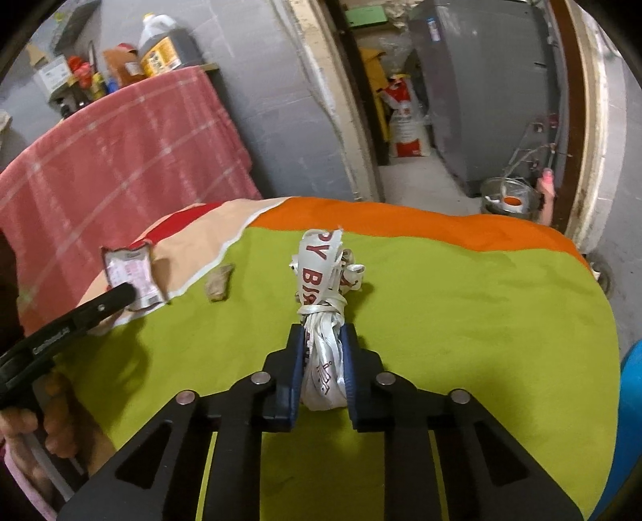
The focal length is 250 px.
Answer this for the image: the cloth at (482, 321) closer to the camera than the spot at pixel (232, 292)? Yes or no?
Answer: yes
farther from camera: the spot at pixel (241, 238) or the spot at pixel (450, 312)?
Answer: The spot at pixel (241, 238) is further.
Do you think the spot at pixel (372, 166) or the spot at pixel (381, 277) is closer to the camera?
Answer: I'd say the spot at pixel (381, 277).
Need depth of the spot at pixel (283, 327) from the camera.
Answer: 14.5 cm from the camera.
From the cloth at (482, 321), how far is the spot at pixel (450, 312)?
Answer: About 2.0 cm.
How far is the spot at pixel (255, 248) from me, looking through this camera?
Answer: Approximately 19.6 cm.
